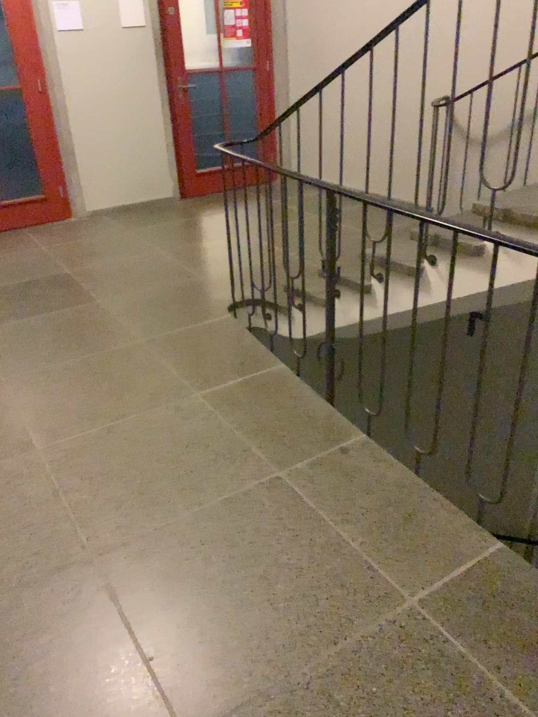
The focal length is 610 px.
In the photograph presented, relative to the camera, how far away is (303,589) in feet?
5.70

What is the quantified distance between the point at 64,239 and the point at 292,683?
4225 millimetres

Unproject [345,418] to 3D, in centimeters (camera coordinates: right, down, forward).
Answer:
(31, 24, 243)

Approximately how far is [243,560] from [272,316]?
1759mm

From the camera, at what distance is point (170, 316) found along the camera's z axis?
348cm

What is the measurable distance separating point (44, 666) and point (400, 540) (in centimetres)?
105

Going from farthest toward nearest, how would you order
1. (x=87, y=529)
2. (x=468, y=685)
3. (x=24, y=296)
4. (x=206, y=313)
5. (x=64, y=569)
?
(x=24, y=296)
(x=206, y=313)
(x=87, y=529)
(x=64, y=569)
(x=468, y=685)

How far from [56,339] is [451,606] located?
2443mm

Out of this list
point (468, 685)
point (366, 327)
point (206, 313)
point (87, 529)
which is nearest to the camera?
point (468, 685)

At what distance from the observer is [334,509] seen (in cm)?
202

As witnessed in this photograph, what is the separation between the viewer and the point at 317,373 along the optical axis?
2.81 m

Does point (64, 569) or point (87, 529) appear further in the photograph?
point (87, 529)

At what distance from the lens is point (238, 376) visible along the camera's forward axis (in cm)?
284

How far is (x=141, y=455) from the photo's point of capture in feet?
7.65

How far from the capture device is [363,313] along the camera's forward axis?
2.65 m

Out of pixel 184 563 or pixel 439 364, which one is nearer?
pixel 184 563

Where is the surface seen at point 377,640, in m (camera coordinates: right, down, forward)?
(0.28, 0.73, 1.58)

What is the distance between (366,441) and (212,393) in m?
0.76

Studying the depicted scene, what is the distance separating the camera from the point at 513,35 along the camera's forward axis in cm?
394

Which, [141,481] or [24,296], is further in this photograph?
[24,296]

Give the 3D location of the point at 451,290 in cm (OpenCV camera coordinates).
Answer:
(75, -28, 250)

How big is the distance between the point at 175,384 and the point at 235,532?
3.32 feet

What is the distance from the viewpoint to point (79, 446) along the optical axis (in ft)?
7.85
